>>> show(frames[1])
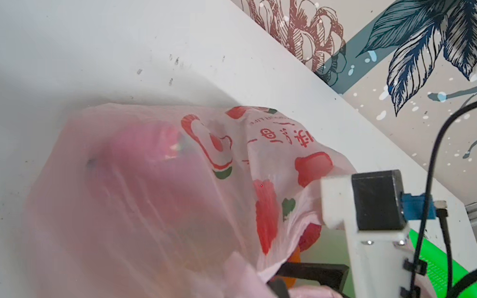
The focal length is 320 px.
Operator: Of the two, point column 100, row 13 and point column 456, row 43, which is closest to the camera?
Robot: point column 100, row 13
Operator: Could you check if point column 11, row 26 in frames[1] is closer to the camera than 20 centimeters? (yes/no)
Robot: no
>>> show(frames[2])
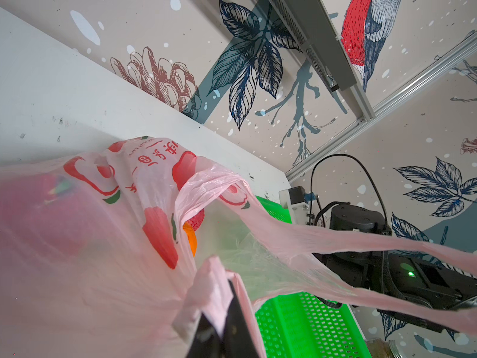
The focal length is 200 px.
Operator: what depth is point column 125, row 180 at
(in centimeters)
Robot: about 19.5 centimeters
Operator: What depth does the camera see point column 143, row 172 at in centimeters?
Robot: about 20.1 centimeters
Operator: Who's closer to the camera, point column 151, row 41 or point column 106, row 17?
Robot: point column 106, row 17
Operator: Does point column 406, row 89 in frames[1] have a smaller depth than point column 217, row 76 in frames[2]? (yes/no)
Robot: no
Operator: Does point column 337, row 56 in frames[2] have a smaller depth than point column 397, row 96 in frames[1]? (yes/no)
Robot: yes
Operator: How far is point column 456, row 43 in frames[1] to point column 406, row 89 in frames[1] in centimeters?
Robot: about 13.1 centimeters
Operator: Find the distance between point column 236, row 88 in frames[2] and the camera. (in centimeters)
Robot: about 63.2 centimeters
